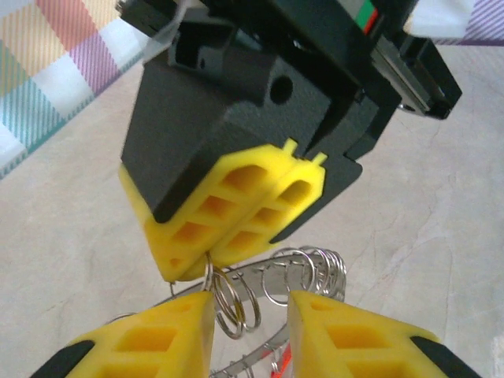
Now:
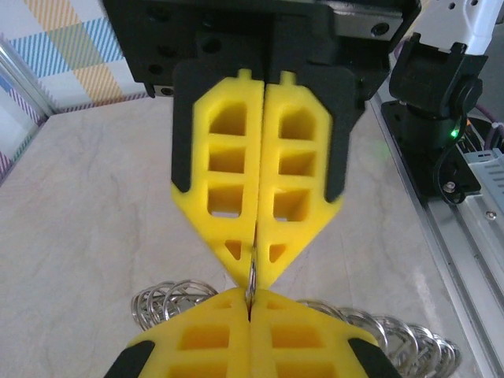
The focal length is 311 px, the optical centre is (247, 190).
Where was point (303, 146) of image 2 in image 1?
moved
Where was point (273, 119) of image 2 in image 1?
moved
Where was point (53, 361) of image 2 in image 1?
[94, 267]
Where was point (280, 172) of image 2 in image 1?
moved
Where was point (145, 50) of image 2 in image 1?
moved
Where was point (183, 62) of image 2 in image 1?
moved
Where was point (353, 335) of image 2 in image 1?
on the gripper
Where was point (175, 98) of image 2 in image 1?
moved
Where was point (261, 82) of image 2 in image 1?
moved
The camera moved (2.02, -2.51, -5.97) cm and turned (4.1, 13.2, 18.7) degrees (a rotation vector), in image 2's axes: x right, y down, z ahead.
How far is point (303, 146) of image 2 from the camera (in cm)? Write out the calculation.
In image 1: it moved, so can't triangulate
Depth by eye ≈ 8.9 cm
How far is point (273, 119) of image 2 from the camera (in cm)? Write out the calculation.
In image 1: it moved, so can't triangulate
Depth by eye ≈ 8.8 cm
